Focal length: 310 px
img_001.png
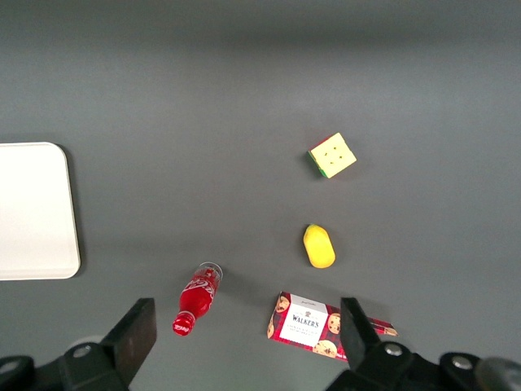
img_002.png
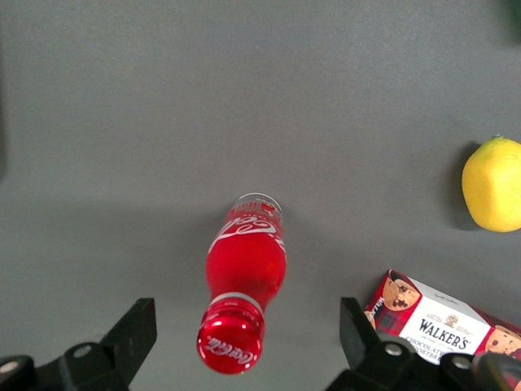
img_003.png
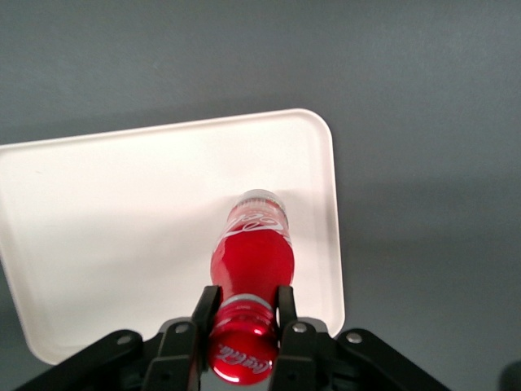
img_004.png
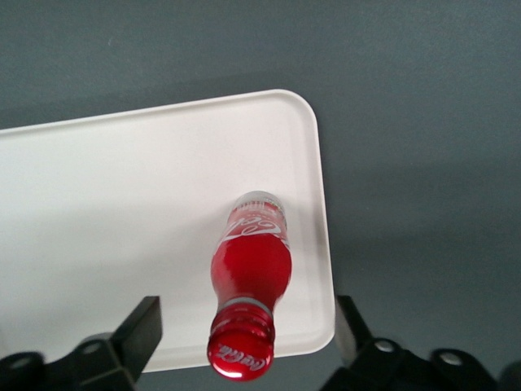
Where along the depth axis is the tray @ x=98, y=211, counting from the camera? ~30.5 centimeters
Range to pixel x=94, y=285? ~32.1 centimeters
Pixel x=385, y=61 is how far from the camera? ~27.9 centimeters
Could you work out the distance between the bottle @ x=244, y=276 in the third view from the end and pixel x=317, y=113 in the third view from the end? ~17.5 centimeters
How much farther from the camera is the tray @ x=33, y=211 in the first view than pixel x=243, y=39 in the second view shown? 33.0 centimeters
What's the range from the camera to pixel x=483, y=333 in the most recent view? ~34.0 centimeters
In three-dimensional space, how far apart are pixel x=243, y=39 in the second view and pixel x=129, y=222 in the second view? ~20.2 centimeters
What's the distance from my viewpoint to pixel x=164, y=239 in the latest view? ~31.1 centimeters
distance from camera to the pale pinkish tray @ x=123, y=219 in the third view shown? ~35.2 centimeters
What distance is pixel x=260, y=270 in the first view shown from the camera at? ~61.9 centimeters
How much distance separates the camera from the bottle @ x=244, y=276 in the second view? ~17.6 centimeters
